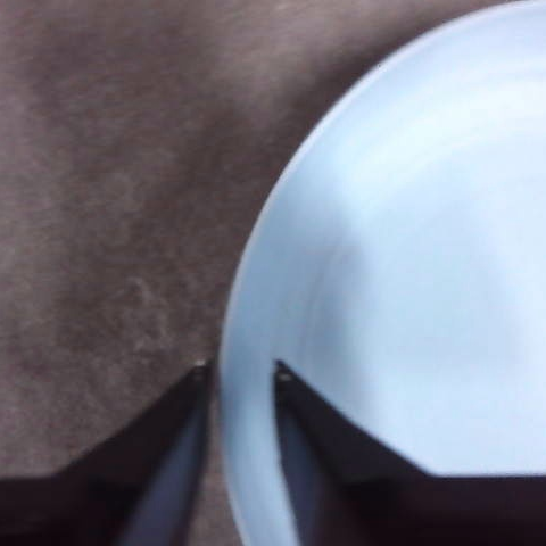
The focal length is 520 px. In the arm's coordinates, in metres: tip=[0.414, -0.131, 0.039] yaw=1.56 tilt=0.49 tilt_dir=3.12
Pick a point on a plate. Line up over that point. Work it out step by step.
Plate: at (416, 283)
Where the gripper would land: (241, 375)
Error right in the image ≈ 0.055 m
Error up in the image ≈ 0.028 m
Image right, in the arm's axes = (cos(yaw), sin(yaw)) = (cos(1.56), sin(1.56)) = (0.011, 1.000)
Image up, in the arm's axes = (-sin(yaw), cos(yaw)) = (-1.000, 0.011)
Move = error right * image right + error up * image up = 0.055 * (0.011, 1.000) + 0.028 * (-1.000, 0.011) = (-0.027, 0.055) m
New position = tip + move = (0.414, -0.131) + (-0.027, 0.055) = (0.387, -0.076) m
Distance to move = sqrt((-0.027)^2 + 0.055^2) = 0.061 m
Already lined up (within 0.02 m)? 0.061 >= 0.02, so no
